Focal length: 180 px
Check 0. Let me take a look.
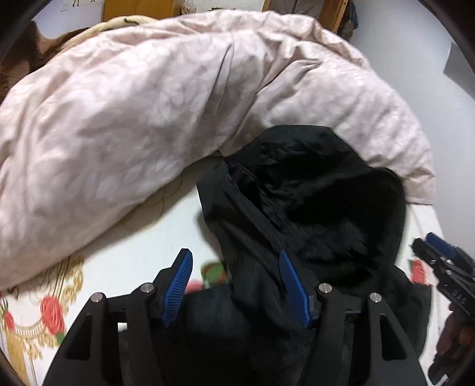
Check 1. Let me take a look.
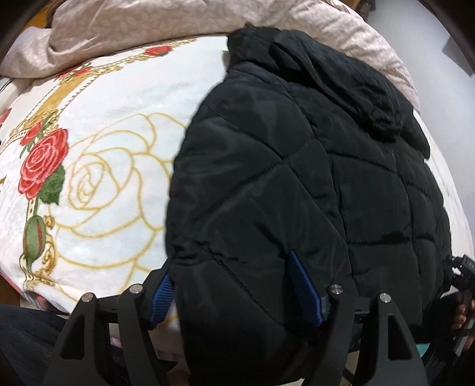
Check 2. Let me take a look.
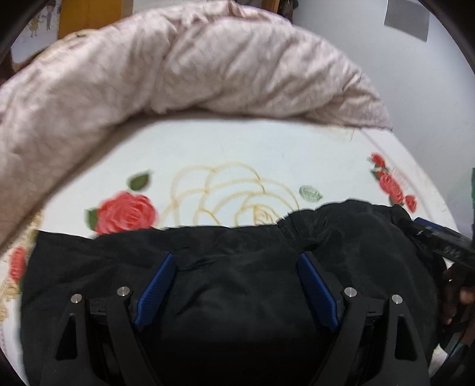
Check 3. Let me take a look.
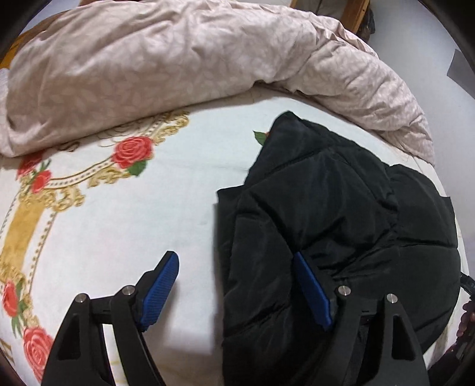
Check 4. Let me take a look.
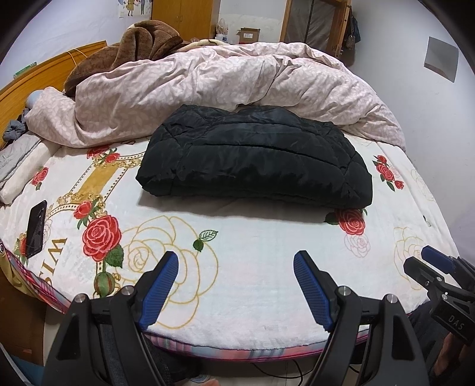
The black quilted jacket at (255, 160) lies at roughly 29.2 centimeters from the camera.
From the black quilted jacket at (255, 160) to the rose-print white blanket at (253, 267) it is 17.2 centimeters.
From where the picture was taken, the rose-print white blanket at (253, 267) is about 27.6 centimeters away.
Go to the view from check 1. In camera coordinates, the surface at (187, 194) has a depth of 9.8 centimeters.
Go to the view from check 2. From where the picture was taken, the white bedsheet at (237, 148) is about 29.8 centimeters away.
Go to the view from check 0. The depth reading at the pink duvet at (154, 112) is 15.4 centimeters.
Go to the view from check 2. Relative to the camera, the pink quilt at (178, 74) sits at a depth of 26.7 centimeters.
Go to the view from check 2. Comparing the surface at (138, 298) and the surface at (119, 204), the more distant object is the surface at (119, 204).
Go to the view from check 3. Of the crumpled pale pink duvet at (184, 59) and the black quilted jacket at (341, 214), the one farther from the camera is the crumpled pale pink duvet.
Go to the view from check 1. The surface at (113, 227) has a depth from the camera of 10.9 centimeters.
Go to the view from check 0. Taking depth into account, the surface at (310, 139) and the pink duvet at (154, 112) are 19.2 centimeters apart.
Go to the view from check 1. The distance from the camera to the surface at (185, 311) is 8.0 centimeters.
